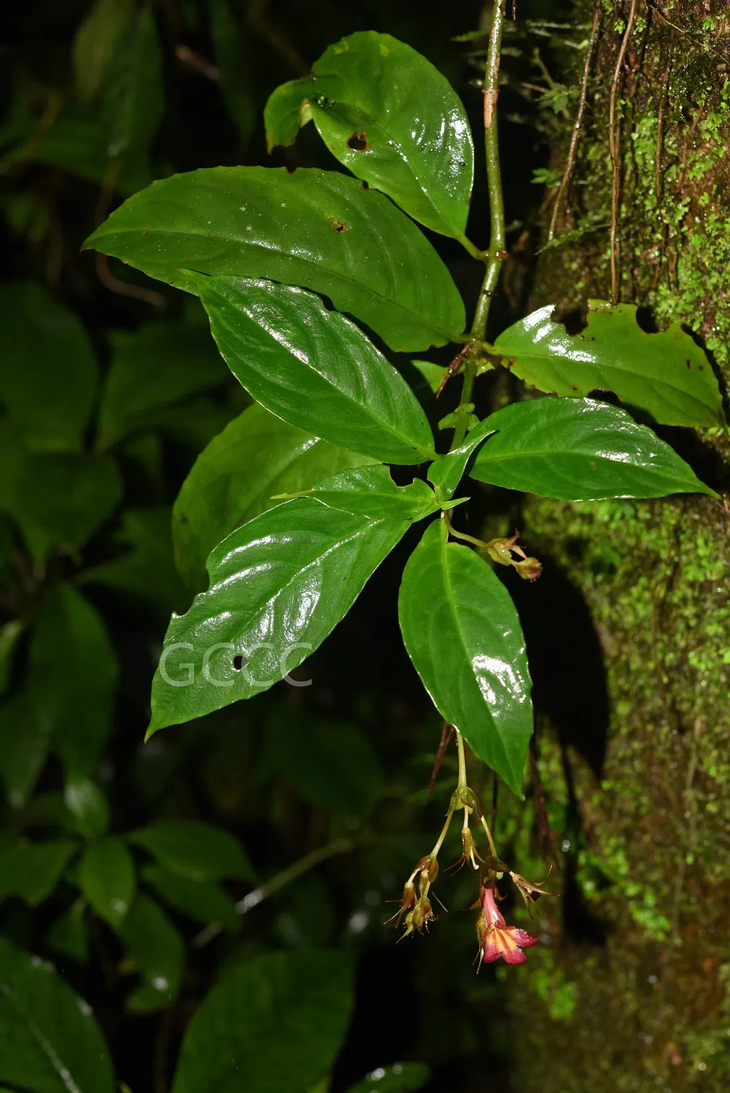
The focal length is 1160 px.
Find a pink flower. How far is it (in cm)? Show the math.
Pixel: (499, 935)
Edge pixels: (482, 889), (516, 963)
Span in the image = √((516 − 482)² + (963 − 889)²) = 81 px
Physical span ≈ 2.3 cm
Distance = focal length × physical span ÷ span in the image = 1160 × 2.3 ÷ 81 = 32.9 cm
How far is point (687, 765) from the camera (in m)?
0.41
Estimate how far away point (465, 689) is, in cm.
30.3
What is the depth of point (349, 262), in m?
0.35
